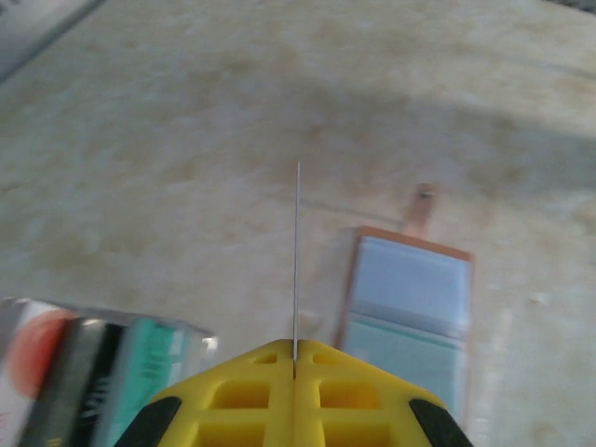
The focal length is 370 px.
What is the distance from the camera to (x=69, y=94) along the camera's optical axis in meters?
0.408

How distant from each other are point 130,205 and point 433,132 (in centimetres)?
32.4

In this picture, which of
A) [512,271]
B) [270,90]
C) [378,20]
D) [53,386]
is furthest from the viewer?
[378,20]

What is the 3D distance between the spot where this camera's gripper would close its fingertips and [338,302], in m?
0.223

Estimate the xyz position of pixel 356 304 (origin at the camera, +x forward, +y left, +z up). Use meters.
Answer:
(0.303, -0.053, -0.065)

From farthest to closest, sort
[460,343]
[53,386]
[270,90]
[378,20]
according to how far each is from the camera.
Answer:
1. [378,20]
2. [270,90]
3. [460,343]
4. [53,386]

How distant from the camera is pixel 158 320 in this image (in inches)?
10.08

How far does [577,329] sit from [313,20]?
454mm

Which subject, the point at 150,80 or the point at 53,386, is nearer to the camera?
the point at 53,386

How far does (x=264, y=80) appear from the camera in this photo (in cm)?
42.9

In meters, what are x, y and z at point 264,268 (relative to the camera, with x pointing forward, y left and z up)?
(0.323, 0.024, -0.037)

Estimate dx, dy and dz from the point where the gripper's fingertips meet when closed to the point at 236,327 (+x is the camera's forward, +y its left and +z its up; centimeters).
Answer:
(20.5, 4.6, -4.8)

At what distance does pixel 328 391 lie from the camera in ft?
0.234

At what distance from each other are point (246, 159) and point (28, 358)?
244mm

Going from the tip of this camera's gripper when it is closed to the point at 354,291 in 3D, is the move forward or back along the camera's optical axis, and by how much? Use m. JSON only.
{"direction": "forward", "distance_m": 0.214}

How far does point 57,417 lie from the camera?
0.699 ft

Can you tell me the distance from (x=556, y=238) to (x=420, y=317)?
16.7cm

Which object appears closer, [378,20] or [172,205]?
[172,205]

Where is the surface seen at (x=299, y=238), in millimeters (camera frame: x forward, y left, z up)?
(337, -7, -11)

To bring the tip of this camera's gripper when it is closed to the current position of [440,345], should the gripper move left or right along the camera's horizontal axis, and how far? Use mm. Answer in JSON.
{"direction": "right", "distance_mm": 118}

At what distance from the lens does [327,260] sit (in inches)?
12.94

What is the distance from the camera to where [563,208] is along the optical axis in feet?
1.190

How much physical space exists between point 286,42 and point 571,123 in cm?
35.0

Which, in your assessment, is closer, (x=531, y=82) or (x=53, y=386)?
(x=53, y=386)

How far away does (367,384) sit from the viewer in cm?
7.0

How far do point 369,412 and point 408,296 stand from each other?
26.3cm

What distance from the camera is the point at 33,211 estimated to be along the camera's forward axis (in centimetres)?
33.9
